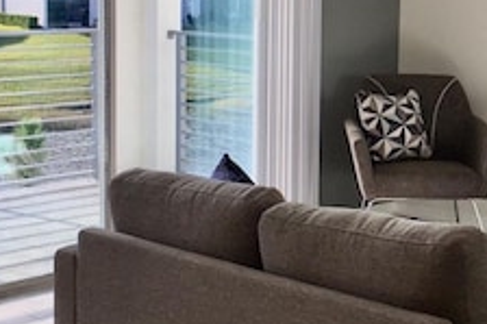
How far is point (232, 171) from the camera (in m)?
3.36
